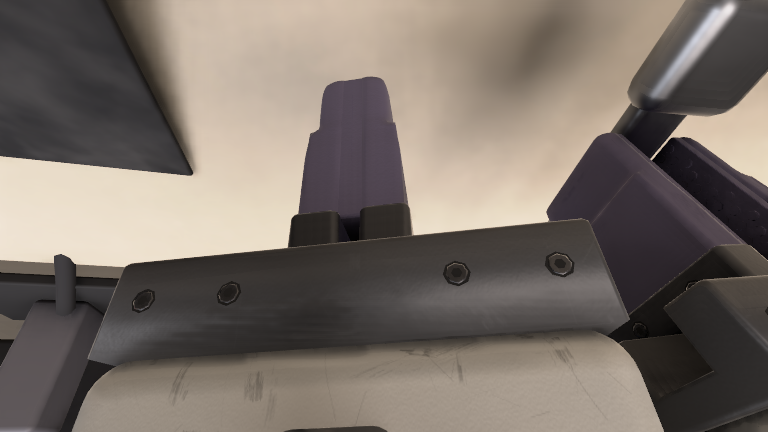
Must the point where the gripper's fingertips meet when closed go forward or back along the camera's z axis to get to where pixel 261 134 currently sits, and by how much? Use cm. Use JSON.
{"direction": "forward", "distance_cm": 7.7}

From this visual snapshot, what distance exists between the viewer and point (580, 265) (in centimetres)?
6.1

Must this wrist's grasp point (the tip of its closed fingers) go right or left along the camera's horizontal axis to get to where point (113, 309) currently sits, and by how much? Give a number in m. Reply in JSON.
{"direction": "left", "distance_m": 0.046}

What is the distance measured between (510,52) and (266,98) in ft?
0.400

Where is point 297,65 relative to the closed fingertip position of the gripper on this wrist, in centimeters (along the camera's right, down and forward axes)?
(-3.4, -3.8, 4.1)

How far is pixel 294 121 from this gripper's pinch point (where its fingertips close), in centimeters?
8.4

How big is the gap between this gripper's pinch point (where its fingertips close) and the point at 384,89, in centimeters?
2.2

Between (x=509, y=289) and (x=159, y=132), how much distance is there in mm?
196

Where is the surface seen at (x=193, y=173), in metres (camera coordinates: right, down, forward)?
(-0.123, -0.027, 0.230)

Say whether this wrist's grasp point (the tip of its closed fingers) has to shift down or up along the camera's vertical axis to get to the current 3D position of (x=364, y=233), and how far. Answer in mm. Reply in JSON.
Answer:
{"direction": "down", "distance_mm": 37}

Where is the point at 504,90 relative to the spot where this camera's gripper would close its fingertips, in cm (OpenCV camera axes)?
(6.9, -3.2, 5.7)

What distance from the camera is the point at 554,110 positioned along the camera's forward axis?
7.70 inches

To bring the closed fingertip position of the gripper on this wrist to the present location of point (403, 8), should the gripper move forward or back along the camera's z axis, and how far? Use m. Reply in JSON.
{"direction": "forward", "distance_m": 0.021}

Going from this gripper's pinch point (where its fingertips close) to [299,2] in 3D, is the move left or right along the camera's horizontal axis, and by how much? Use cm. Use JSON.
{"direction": "left", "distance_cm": 2.7}

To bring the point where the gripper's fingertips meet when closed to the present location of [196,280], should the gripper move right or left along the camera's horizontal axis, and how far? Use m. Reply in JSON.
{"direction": "left", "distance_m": 0.030}

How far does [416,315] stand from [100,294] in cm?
42.5

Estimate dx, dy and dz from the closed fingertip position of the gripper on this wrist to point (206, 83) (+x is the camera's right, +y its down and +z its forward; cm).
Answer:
(-8.0, -3.2, 4.8)

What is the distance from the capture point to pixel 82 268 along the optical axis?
3.709 feet

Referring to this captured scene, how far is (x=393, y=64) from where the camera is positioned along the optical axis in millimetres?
169

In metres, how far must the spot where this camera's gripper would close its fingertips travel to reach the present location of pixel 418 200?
0.141
